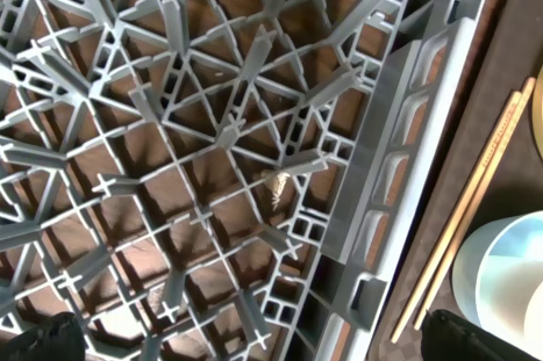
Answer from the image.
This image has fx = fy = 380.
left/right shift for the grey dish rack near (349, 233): 68 millimeters right.
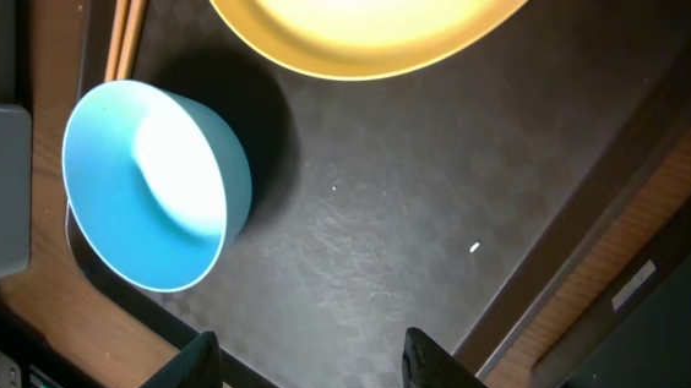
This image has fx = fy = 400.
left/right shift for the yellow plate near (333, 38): 14 millimeters right.
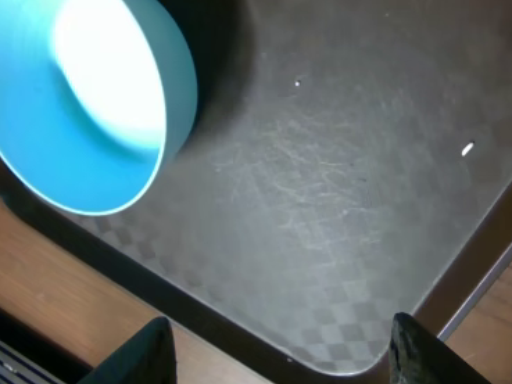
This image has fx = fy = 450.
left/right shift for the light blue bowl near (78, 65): 110 millimeters left.
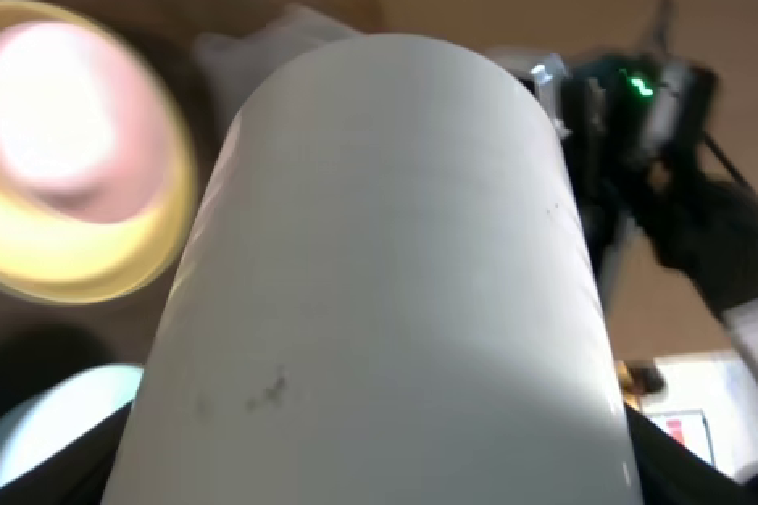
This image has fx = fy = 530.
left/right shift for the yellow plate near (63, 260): 189 millimeters left.
